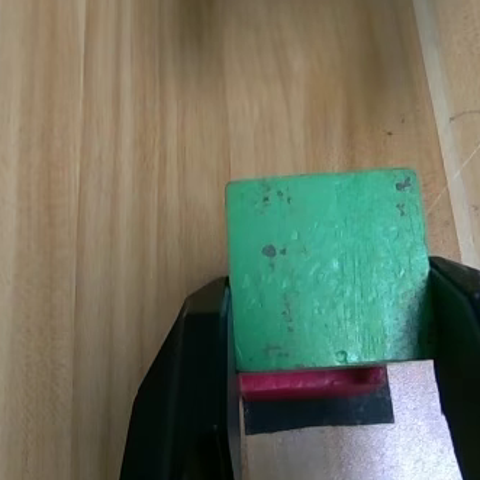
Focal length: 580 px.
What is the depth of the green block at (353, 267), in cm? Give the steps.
Actual size ≈ 4.1 cm
Edges: (229, 277), (429, 262)
Size in the image = √((429 − 229)² + (277 − 262)²) = 201 px
Depth = focal length × actual size ÷ size in the image = 580 × 4.1 ÷ 201 = 11.8 cm
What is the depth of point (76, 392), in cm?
19.3
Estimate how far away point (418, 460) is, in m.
0.184
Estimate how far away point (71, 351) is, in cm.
19.7
